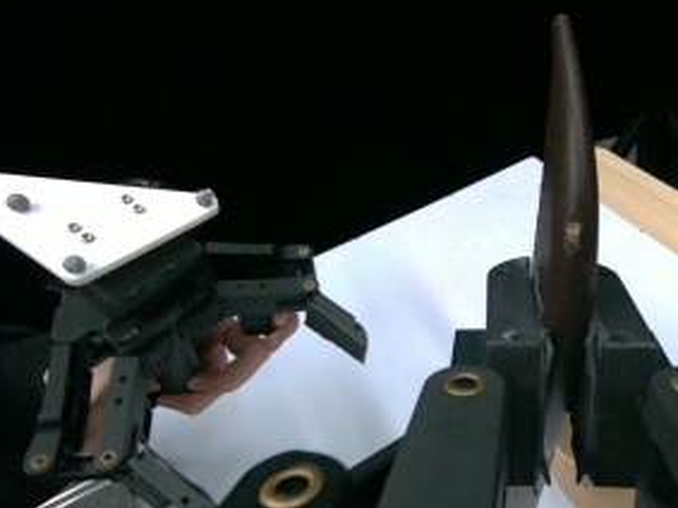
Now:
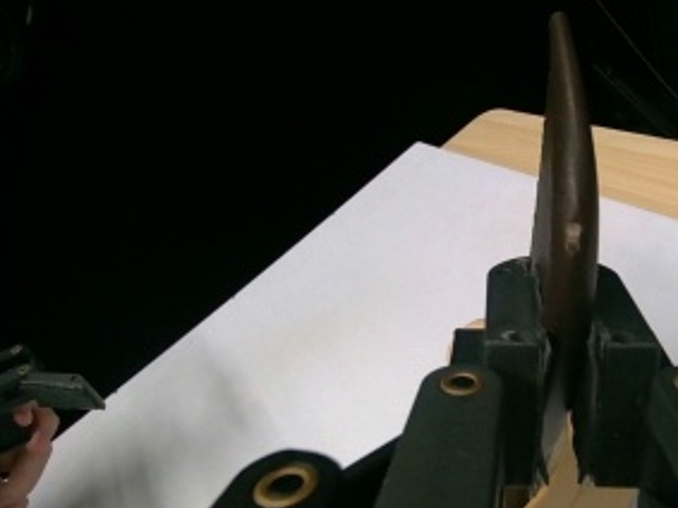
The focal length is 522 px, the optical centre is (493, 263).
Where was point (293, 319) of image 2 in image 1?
[412, 275]
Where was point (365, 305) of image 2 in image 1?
[477, 283]
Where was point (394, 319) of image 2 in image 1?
hidden
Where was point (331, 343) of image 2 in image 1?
[446, 305]
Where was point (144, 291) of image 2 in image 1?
[226, 191]
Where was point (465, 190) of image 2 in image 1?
hidden
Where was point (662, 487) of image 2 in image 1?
on the gripper
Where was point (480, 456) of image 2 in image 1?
on the gripper
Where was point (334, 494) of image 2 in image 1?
on the gripper
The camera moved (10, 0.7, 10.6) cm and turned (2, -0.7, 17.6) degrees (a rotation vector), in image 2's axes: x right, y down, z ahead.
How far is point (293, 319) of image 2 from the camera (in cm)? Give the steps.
Same point in image 1: (412, 275)
Lens distortion: small
Corrected for the turn = (412, 275) rotated by (-2, 0.7, -17.6) degrees = (428, 316)
Parallax in x = 428 - 293 = 135 px
Pixels from centre = 428 - 493 = -65 px
Depth = (focal length × move right - pixels from centre × move ahead) / parallax = (522 × 10 - (-65) × 10.6) / 135 = (5220 - (-689)) / 135 = 5909 / 135 = 43.8 cm
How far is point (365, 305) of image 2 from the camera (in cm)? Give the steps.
Same point in image 1: (477, 283)
Lens distortion: small
Corrected for the turn = (477, 283) rotated by (-2, 0.7, -17.6) degrees = (493, 304)
Parallax in x = 493 - 365 = 128 px
Pixels from centre = 493 - 493 = 0 px
Depth = (focal length × move right - pixels from centre × move ahead) / parallax = (522 × 10 - 0 × 10.6) / 128 = (5220 - 0) / 128 = 5220 / 128 = 40.8 cm
